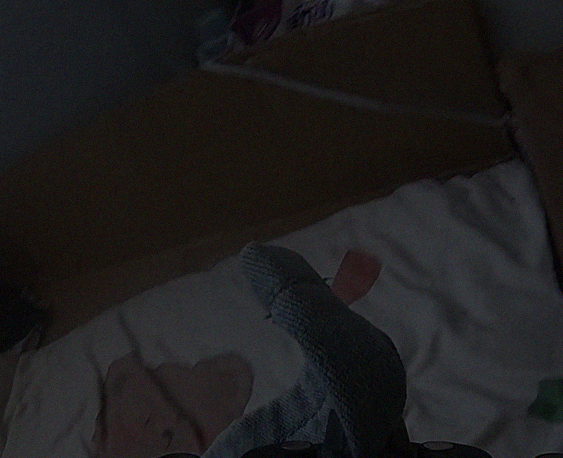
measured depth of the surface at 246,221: 69.5 cm
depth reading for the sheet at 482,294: 45.0 cm
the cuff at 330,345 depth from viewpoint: 9.8 cm
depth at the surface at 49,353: 69.1 cm
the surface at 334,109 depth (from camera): 54.6 cm
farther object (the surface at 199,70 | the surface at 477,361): the surface at 199,70
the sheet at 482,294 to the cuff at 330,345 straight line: 39.2 cm
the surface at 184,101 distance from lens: 58.3 cm
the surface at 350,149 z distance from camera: 58.1 cm
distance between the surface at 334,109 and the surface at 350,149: 5.6 cm
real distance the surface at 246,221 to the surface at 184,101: 18.5 cm
